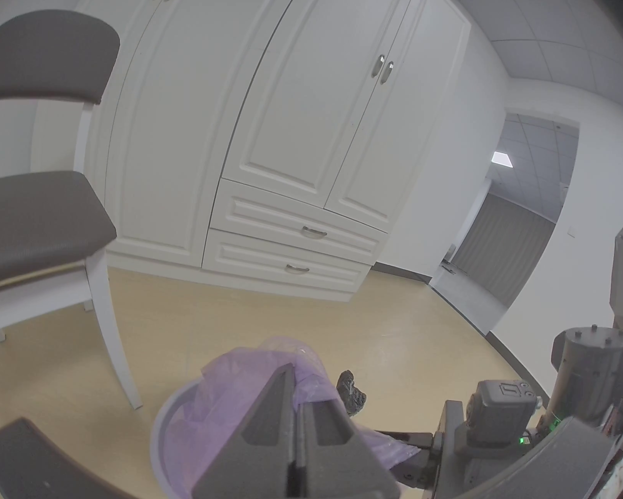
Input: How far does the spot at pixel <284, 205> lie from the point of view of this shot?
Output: Roughly 722 millimeters.
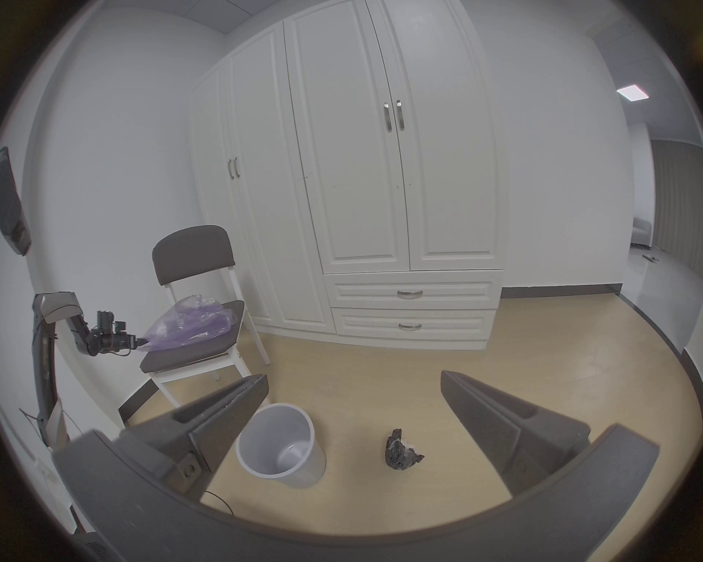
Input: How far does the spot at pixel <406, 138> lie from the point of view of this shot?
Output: Roughly 564 millimeters.
